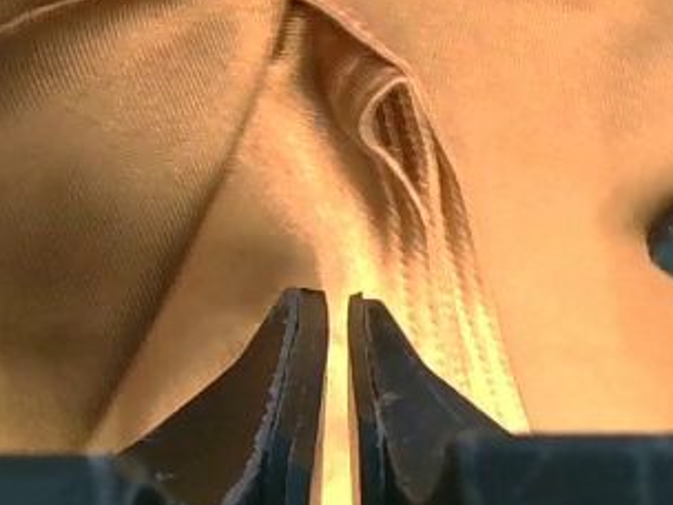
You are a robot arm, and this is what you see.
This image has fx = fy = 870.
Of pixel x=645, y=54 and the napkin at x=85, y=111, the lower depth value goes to the napkin at x=85, y=111.
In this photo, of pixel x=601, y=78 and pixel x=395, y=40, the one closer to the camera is pixel x=395, y=40.
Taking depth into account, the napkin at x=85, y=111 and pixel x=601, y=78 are 9.5 cm apart.
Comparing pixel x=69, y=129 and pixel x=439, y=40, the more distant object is pixel x=439, y=40.
